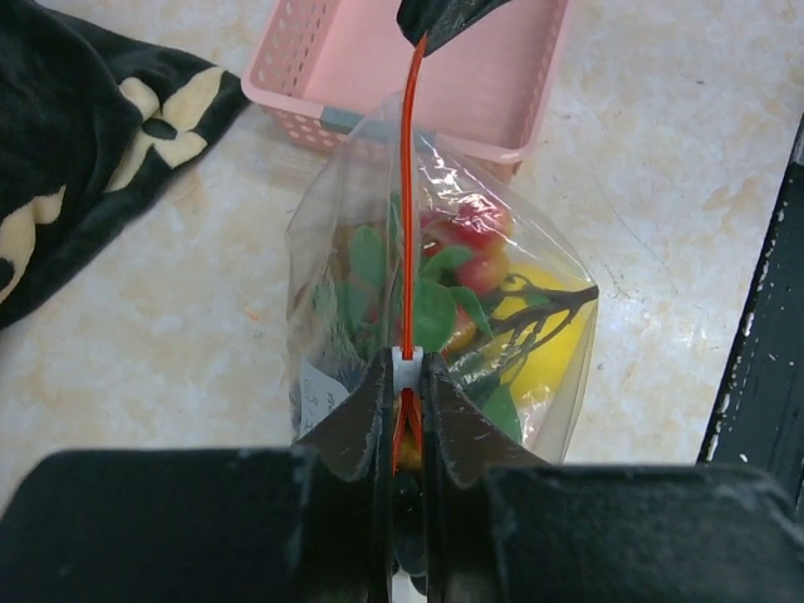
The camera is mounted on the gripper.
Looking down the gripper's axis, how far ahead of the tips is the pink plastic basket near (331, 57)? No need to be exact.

36 cm

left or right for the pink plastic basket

left

